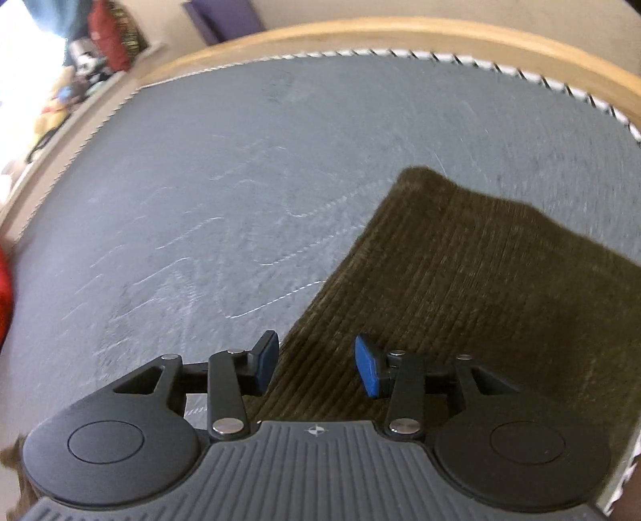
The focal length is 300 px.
The surface at (518, 165) is at a depth of 17.5 cm.
The distance separating the surface at (178, 37) and the surface at (125, 370) is roughly 124.7 cm.
Straight-line distance, the surface at (322, 385) to the surface at (355, 255): 6.8 cm.
